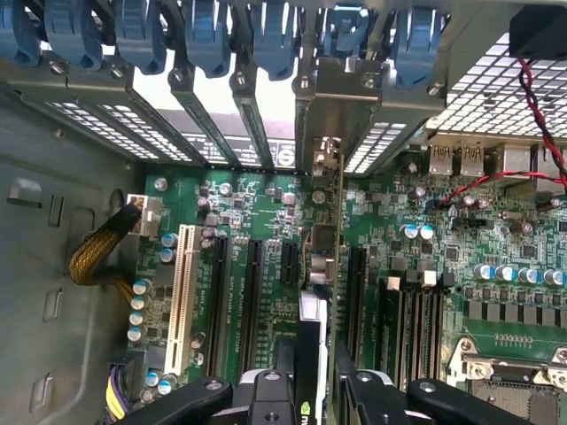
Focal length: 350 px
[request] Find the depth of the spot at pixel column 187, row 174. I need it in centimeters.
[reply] 22.3 centimeters
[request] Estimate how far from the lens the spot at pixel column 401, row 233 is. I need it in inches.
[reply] 8.4 inches
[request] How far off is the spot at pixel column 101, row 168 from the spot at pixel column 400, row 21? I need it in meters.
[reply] 0.162 meters
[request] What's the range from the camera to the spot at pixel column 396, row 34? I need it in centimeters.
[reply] 9.8 centimeters
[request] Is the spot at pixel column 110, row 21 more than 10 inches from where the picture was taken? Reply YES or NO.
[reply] NO
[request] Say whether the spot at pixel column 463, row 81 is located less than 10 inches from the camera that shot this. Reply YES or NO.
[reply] YES
